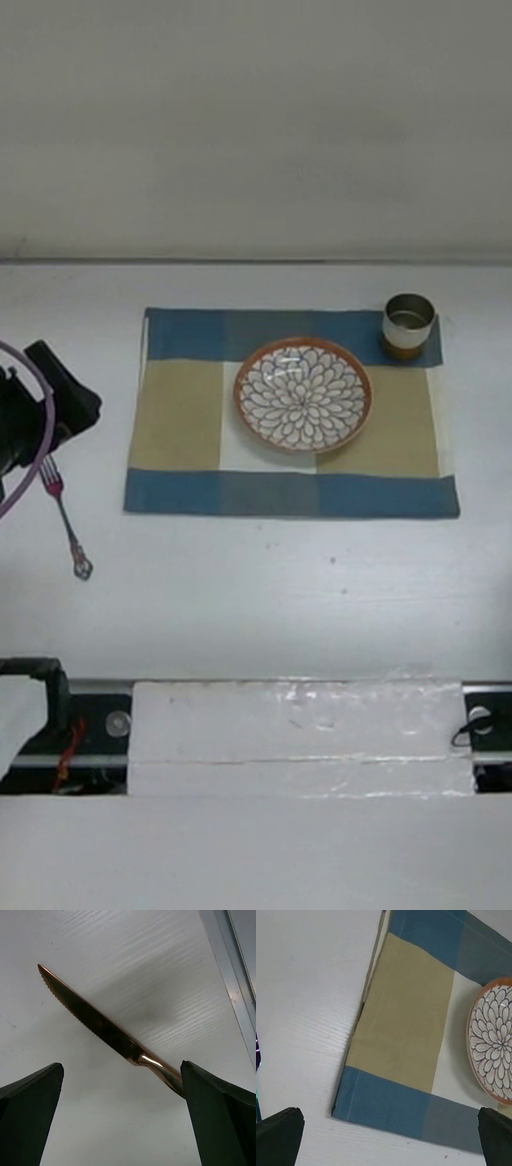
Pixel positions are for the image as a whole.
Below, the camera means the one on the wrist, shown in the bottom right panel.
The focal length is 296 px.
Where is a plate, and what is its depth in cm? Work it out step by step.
Position in the image: (511, 1040)
Edges: (511, 978), (511, 1105)
Size in the image = 1105 − 978 = 127 px
True size ≈ 20.5 cm
Distance = focal length × true size ÷ size in the image = 296 × 20.5 ÷ 127 = 47.8 cm
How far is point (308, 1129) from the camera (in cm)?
34.7
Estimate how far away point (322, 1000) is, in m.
0.358
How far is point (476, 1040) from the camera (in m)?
0.463
